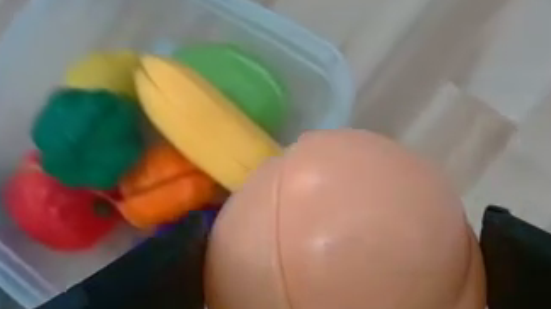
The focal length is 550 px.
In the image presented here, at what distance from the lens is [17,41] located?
0.900 ft

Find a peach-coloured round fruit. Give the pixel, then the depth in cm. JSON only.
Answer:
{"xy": [344, 262], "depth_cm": 8.8}

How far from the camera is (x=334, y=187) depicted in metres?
0.09

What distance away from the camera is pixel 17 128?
30.9 cm

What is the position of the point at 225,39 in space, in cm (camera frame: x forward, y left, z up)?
(33.0, 3.0, 6.9)

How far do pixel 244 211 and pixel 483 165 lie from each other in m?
0.22

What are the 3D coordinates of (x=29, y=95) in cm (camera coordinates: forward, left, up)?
(34.7, 15.3, 3.7)

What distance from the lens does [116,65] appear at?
0.29 metres

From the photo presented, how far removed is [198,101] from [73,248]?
0.10 meters

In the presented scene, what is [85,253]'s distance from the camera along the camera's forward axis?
293 mm

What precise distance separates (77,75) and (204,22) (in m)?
0.08

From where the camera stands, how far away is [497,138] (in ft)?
0.94

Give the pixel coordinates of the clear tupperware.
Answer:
(250, 11)

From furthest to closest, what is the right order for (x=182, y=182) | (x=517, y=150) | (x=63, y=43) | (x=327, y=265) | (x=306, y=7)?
1. (x=63, y=43)
2. (x=306, y=7)
3. (x=517, y=150)
4. (x=182, y=182)
5. (x=327, y=265)

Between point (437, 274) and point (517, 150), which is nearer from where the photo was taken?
point (437, 274)

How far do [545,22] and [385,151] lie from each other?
0.802ft

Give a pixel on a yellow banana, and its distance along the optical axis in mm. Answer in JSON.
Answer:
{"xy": [208, 123], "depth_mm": 247}

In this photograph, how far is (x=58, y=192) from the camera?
26.8 cm

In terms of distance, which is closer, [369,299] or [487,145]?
[369,299]

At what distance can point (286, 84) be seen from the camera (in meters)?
0.32
